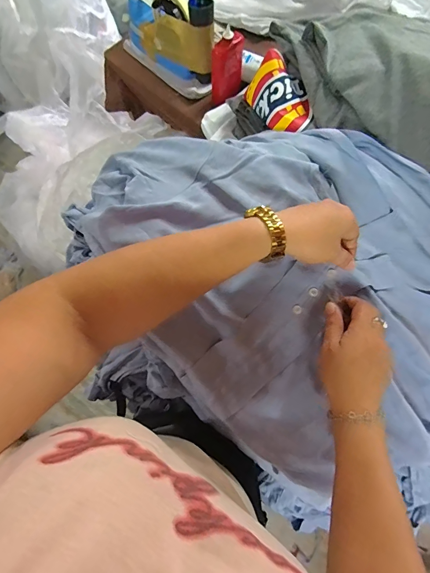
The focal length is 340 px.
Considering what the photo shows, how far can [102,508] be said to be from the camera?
0.610ft

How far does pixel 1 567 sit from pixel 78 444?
0.08m

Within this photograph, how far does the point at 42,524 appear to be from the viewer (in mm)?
164

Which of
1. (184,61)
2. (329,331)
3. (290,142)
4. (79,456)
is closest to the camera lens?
(79,456)

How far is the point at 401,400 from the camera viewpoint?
15.96 inches

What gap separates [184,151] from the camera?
1.400ft

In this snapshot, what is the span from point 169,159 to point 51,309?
10.04 inches

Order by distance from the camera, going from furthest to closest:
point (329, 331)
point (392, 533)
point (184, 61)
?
point (184, 61)
point (329, 331)
point (392, 533)

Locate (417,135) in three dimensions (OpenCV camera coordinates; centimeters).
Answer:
(24.1, -18.1, 40.7)

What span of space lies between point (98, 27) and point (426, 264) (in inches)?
63.25

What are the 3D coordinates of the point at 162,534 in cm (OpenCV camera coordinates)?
(-3.1, 14.7, 20.1)

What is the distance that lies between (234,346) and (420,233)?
262 millimetres

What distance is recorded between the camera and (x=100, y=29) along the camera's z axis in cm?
140.9

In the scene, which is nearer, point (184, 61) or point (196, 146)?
point (196, 146)

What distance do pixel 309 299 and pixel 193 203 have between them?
17.6 centimetres

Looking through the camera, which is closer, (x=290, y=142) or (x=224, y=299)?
(x=224, y=299)

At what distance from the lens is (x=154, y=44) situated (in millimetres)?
615

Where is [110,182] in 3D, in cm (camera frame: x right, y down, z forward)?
(-12.3, -12.2, 40.1)

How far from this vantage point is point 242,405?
40.9 centimetres

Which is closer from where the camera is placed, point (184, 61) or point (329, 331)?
point (329, 331)

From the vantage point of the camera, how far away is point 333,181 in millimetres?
430

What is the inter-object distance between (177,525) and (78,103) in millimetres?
1050

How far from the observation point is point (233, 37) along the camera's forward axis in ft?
1.71
